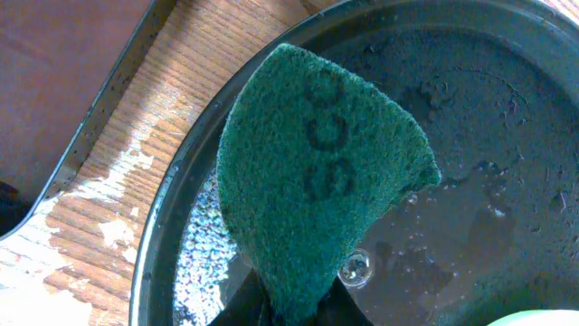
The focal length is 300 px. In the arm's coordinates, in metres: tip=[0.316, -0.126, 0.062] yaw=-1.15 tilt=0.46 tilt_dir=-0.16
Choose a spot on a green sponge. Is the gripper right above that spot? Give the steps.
Green sponge: pixel (316, 172)
Spot straight below the gripper: (288, 267)
Gap right in the image ≈ 0.000 m
Gap up in the image ≈ 0.034 m
Image right, in the arm's axes = (cos(yaw), sin(yaw)) = (cos(-1.15), sin(-1.15)) = (0.408, -0.913)
Image up, in the arm's axes = (-sin(yaw), cos(yaw)) = (0.913, 0.408)
Move = gap right × image right + gap up × image up = 0.000 × (0.408, -0.913) + 0.034 × (0.913, 0.408) = (0.031, 0.014) m
Target = tip + move = (0.316, -0.126) + (0.031, 0.014) = (0.347, -0.112) m
Distance to move = √(0.031² + 0.014²) = 0.034 m
Lined up (within 0.02 m)? 0.034 ≥ 0.02, so no
